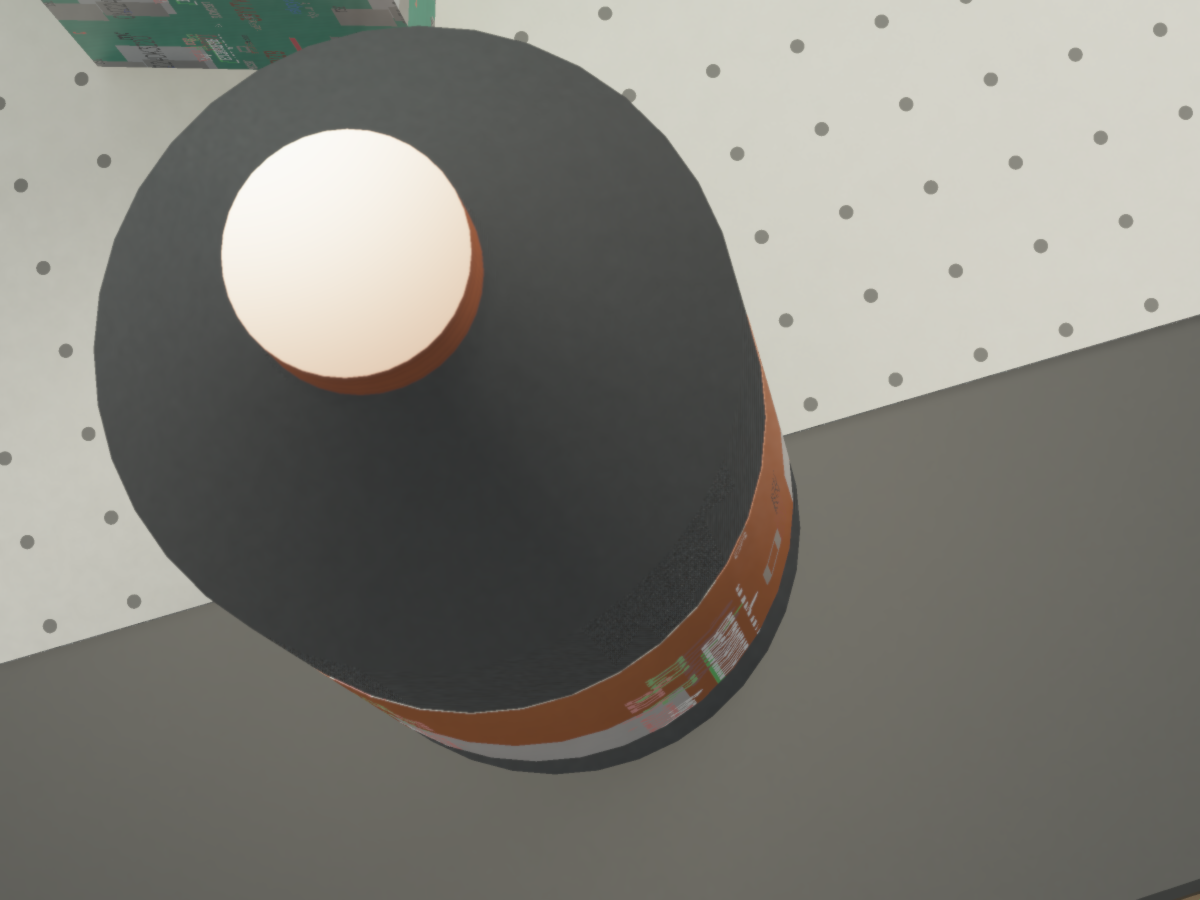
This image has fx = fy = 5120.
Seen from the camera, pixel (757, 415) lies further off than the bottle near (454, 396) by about 10.2 centimetres.
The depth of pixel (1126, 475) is 91.6 centimetres.
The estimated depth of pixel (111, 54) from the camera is 92.4 centimetres.
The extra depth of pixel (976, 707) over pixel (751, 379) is 19.7 centimetres.
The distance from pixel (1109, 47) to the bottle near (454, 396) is 31.4 centimetres.
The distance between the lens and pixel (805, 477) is 92.0 centimetres.
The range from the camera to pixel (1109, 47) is 92.4 centimetres.
